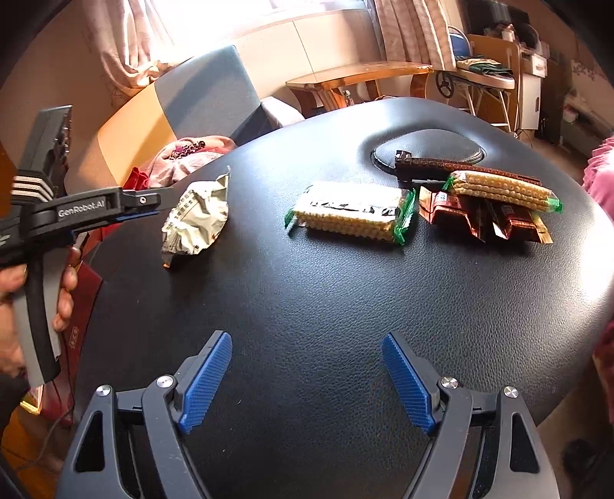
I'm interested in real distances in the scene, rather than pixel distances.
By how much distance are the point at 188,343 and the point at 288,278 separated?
0.100 metres

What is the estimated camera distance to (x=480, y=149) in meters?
0.217

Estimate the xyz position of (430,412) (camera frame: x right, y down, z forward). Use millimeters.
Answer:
(42, 49, 61)

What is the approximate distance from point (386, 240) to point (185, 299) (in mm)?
187

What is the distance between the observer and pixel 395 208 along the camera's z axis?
0.165 metres

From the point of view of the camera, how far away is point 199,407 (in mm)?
68

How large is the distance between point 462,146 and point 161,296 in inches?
16.15

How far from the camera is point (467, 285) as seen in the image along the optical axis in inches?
5.16

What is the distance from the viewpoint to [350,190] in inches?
7.64

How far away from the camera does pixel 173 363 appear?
0.535 feet

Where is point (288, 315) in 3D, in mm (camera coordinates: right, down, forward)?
(-13, 33, 162)

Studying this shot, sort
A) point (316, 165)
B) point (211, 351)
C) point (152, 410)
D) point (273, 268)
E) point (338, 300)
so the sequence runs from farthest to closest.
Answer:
point (316, 165) > point (273, 268) > point (338, 300) > point (211, 351) > point (152, 410)

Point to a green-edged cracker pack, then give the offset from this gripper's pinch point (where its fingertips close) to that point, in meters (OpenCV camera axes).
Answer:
(353, 215), offset (0.035, -0.077, 0.046)

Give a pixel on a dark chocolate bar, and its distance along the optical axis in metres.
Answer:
[430,165], 0.182 metres

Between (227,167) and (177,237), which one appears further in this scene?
(227,167)

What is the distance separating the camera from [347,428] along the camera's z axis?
0.105 m

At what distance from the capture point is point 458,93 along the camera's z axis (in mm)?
908

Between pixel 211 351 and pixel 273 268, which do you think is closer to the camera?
pixel 211 351

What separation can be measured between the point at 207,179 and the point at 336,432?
0.418 meters
